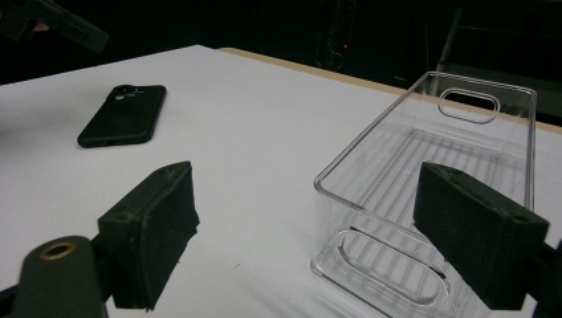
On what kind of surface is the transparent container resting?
A white tabletop
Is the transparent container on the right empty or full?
Empty
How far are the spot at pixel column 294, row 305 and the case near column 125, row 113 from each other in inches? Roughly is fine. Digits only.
12
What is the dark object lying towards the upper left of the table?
A smartphone or phone case
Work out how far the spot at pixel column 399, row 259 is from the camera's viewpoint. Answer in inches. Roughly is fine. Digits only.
8
